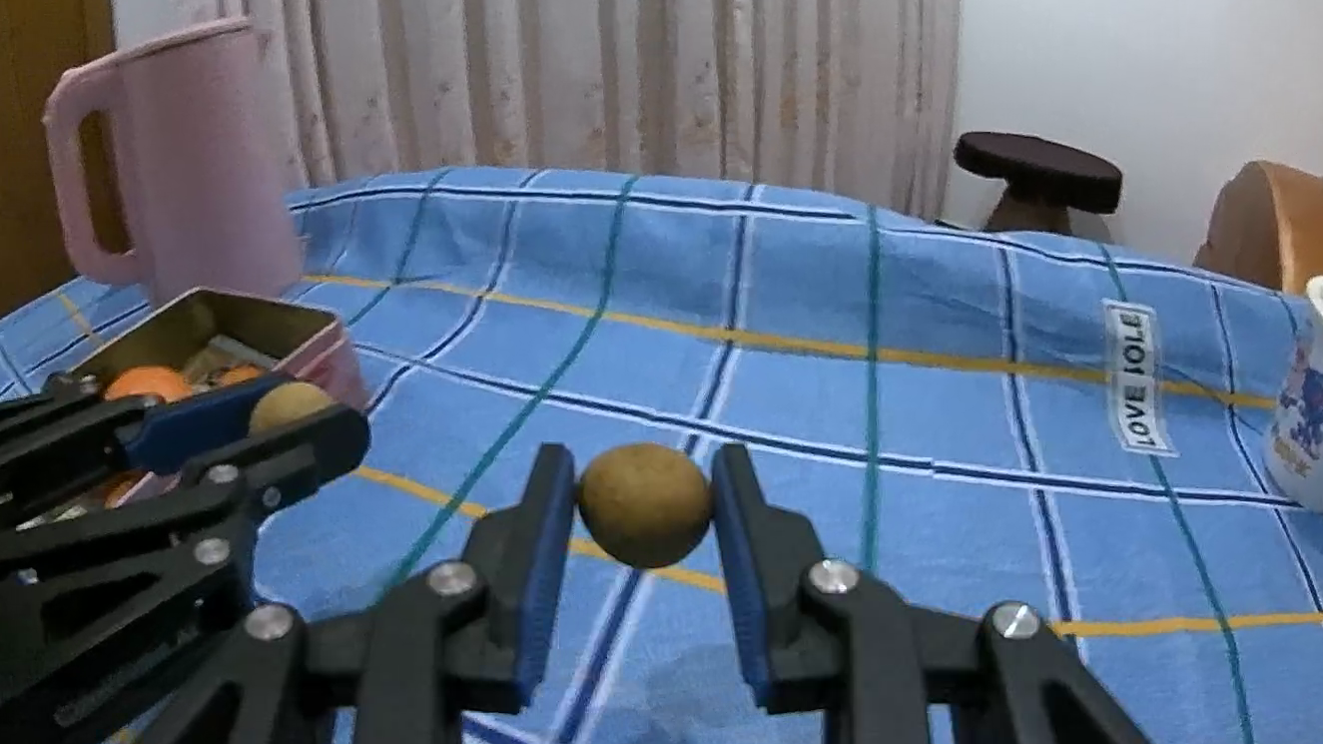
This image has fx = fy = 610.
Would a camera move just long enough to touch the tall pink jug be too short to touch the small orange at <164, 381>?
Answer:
no
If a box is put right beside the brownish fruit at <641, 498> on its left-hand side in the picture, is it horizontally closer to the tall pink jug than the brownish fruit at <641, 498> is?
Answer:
yes
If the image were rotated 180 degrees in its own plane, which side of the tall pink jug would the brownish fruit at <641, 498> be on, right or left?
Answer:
left
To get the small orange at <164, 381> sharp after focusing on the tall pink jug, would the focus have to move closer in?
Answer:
yes
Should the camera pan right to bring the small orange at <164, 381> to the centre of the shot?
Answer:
no
